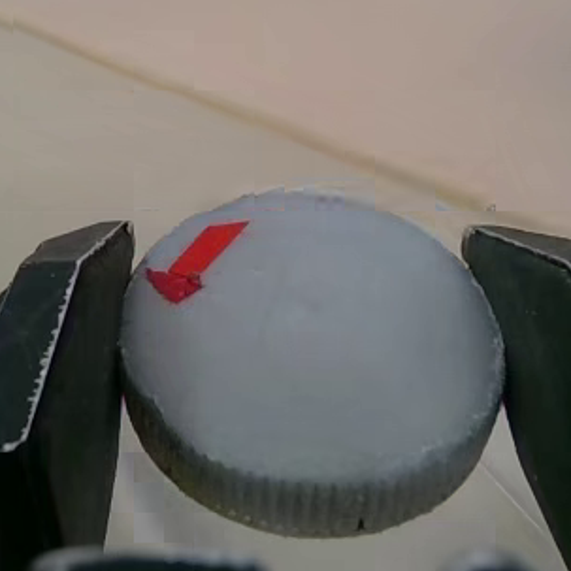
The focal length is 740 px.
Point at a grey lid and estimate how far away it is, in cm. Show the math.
Position in the image: (315, 392)
Endpoints: (122, 351), (502, 378)
Span in the image = √((502 − 122)² + (378 − 351)²) = 381 px
Actual span ≈ 4.3 cm
Depth = focal length × actual span ÷ span in the image = 740 × 4.3 ÷ 381 = 8.4 cm
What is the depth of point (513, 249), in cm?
8.8
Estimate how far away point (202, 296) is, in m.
0.089
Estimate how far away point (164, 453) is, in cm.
7.7
